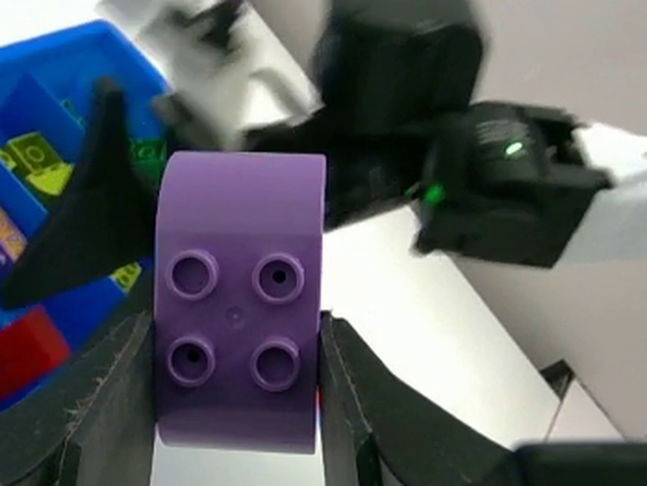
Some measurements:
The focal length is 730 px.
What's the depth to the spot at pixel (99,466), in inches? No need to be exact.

3 in

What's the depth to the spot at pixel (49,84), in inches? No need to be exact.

22 in

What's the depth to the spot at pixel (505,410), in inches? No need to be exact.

32 in

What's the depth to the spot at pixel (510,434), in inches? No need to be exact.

32 in

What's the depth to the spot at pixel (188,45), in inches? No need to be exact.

11 in

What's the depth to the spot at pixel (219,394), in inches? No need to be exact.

5 in

